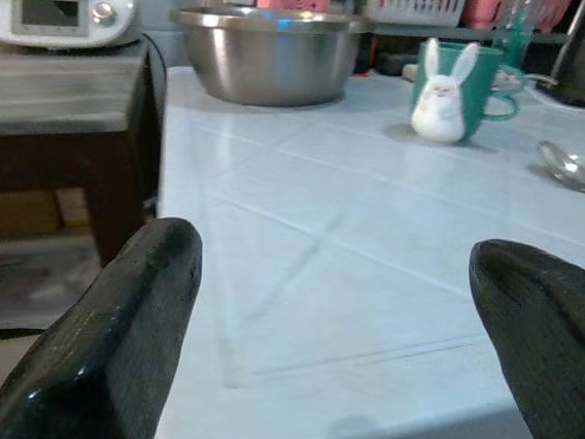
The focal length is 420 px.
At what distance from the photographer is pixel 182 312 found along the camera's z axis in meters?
0.088

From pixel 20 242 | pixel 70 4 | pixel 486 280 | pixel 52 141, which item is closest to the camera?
pixel 486 280

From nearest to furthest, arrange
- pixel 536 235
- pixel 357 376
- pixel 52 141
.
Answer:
pixel 357 376, pixel 536 235, pixel 52 141

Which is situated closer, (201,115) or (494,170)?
(494,170)

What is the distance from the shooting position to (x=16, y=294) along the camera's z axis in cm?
88.0

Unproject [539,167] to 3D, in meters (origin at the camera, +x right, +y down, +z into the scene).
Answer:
(0.244, -0.051, 0.400)

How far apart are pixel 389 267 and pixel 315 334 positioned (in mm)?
76

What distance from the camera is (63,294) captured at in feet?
2.885

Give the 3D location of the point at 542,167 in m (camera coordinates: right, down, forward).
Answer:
(0.247, -0.051, 0.401)

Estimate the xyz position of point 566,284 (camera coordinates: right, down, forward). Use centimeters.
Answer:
(4.8, 1.1, 7.1)

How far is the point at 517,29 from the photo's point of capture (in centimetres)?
76.9

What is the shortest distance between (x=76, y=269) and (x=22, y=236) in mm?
134

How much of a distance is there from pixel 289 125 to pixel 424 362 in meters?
0.335

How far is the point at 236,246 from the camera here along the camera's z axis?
0.263 m

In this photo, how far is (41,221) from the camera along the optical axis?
0.910m

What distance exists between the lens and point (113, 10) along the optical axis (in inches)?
28.27

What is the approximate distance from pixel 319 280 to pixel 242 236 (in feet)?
0.215

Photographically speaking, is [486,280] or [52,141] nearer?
[486,280]

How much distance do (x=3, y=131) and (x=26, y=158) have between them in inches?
1.23

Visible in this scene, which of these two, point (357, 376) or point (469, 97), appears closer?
point (357, 376)

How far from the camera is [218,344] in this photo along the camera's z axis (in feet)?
0.627

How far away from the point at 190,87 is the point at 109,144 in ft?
0.643

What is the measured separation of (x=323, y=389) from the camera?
0.564 ft
